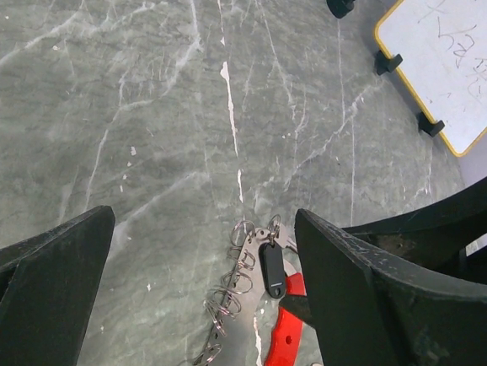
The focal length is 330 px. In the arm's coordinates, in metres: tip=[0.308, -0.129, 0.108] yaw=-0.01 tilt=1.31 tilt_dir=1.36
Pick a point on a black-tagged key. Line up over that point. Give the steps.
Black-tagged key: pixel (272, 269)
Where the gripper would land: (133, 247)
Error right in the image ≈ 0.128 m
Error up in the image ≈ -0.008 m
Image right, in the arm's axes = (cos(yaw), sin(yaw)) = (cos(-0.01), sin(-0.01)) = (1.000, -0.010)
Image up, in the arm's axes = (-sin(yaw), cos(yaw)) = (0.010, 1.000)
Move = error right · image right + error up · image up = 0.128 · (1.000, -0.010) + (-0.008) · (0.010, 1.000) = (0.128, -0.009) m
Target = tip + move = (0.308, -0.129) + (0.128, -0.009) = (0.436, -0.138) m
Length of the move = √(0.128² + (-0.009)²) = 0.128 m
Already lined up (within 0.02 m)? 0.128 ≥ 0.02, so no
